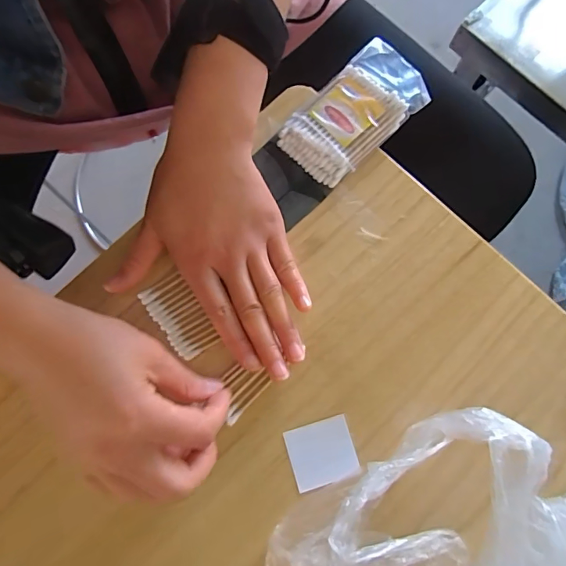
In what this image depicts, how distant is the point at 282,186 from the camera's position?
333mm

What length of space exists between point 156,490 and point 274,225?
176 millimetres

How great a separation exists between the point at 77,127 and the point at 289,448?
0.285 meters

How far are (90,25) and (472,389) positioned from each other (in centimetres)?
37.8

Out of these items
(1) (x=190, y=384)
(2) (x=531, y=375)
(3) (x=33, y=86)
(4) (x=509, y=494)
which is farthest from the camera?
(3) (x=33, y=86)

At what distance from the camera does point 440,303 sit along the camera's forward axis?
31.4 centimetres

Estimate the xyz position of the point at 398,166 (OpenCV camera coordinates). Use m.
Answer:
(0.088, -0.089, 0.338)

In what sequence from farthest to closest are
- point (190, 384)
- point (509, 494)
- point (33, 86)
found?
point (33, 86) → point (190, 384) → point (509, 494)

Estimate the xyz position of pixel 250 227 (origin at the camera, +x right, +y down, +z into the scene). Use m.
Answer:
(-0.022, -0.037, 0.296)

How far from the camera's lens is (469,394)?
30.3 centimetres

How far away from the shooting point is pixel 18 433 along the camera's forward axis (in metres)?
0.287

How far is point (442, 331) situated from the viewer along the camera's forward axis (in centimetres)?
31.1

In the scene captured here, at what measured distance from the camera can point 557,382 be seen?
12.18 inches

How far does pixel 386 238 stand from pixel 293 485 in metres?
0.181

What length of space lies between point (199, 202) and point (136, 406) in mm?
132

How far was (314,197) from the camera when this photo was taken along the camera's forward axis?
332 millimetres

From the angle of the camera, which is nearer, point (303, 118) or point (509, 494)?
point (509, 494)

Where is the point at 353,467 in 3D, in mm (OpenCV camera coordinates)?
(46, 121, 292)

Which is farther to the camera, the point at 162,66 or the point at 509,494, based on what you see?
the point at 162,66

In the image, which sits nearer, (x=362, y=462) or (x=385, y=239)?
(x=362, y=462)

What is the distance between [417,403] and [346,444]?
5.6 cm

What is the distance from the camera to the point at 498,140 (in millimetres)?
441

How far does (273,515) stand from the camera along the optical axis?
28.4 cm
